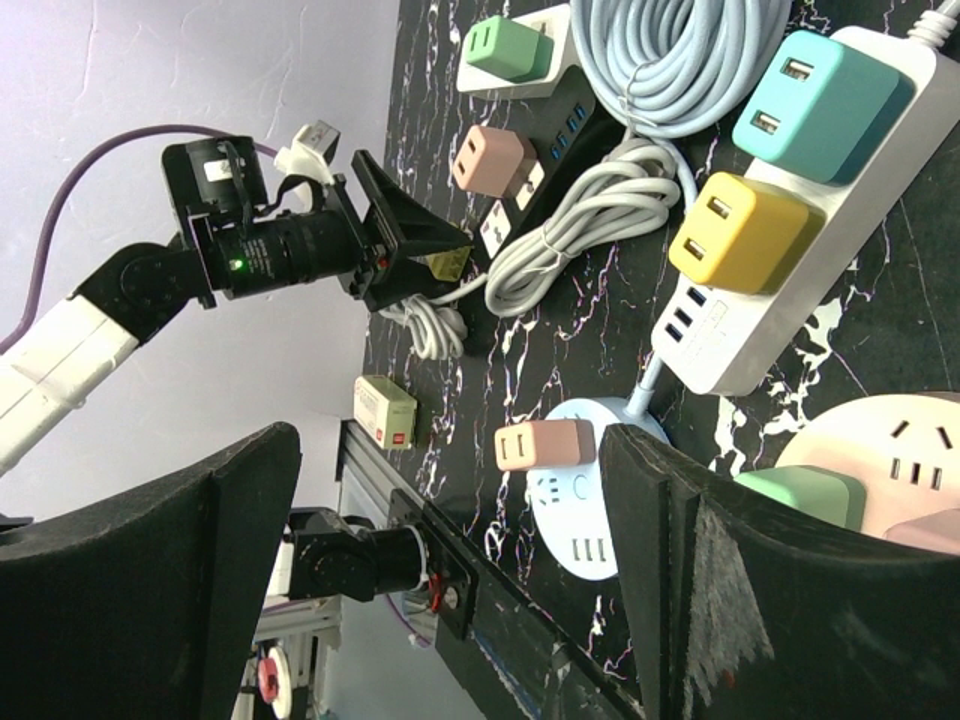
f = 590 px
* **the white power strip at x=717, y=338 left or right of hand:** right
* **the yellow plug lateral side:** right
